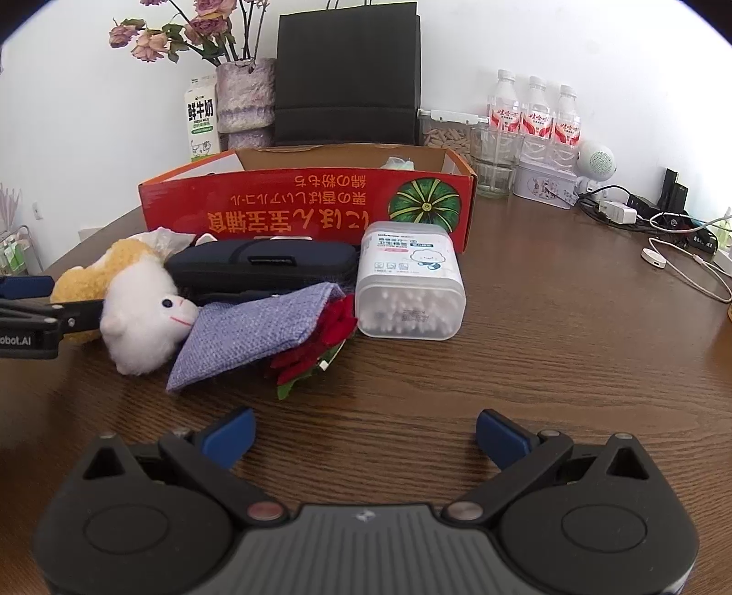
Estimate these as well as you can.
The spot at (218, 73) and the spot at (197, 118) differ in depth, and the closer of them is the spot at (218, 73).
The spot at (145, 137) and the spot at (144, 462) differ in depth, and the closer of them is the spot at (144, 462).
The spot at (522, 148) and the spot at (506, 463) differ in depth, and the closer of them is the spot at (506, 463).
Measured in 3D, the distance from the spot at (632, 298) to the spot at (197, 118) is 79.3 centimeters.
